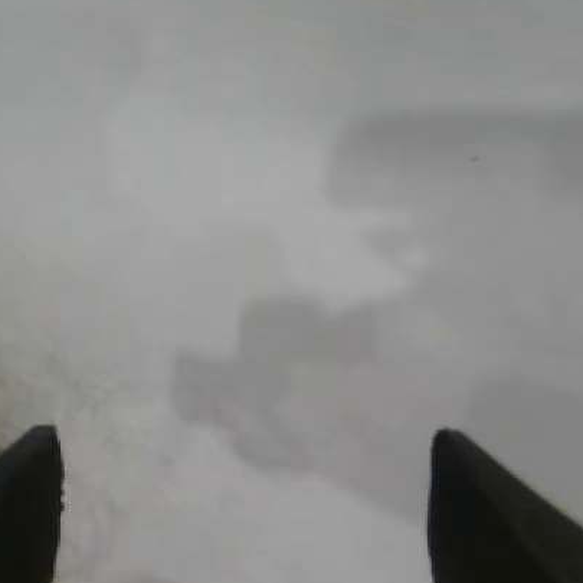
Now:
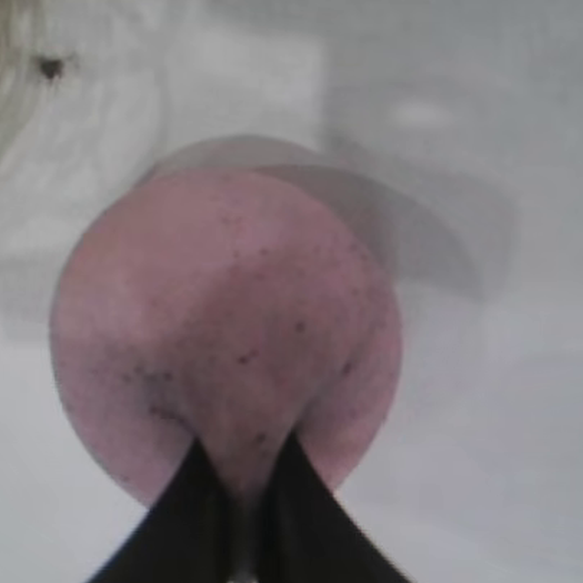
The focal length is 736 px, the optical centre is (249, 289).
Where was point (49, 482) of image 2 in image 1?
out of view
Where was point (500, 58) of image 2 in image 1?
[254, 567]
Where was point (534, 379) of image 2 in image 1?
out of view
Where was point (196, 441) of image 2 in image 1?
moved
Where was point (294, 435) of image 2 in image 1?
moved
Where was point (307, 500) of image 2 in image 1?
on the gripper
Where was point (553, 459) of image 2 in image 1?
out of view
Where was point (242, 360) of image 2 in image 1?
out of view
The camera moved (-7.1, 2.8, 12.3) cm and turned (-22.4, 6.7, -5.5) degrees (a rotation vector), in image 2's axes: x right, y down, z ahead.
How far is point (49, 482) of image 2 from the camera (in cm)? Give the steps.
Same point in image 1: out of view, so can't triangulate
Depth by eye ~ 18.3 cm
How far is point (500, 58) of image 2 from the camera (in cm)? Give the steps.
Same point in image 1: (254, 567)
Lens distortion: small
Without the rotation = (254, 567) rotated by (22.4, -6.7, 5.5) degrees = (157, 263)
Disparity in x = 157 - 500 = -343 px
Pixels from centre = 157 - 249 = -92 px
Depth = (focal length * move right - pixels from centre * move ahead) / disparity = (736 * (-7.1) - (-92) * 12.3) / (-343) = (-5225.6 - (-1131.6)) / (-343) = -4094 / (-343) = 11.9 cm
